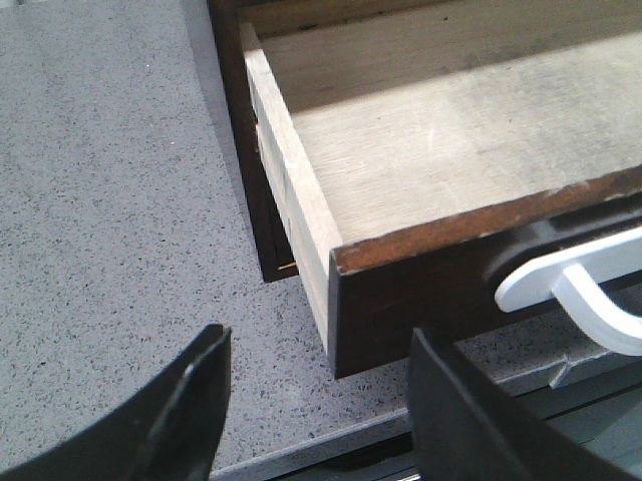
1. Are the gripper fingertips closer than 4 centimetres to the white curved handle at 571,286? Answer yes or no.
no
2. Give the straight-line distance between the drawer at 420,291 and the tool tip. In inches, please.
2.0
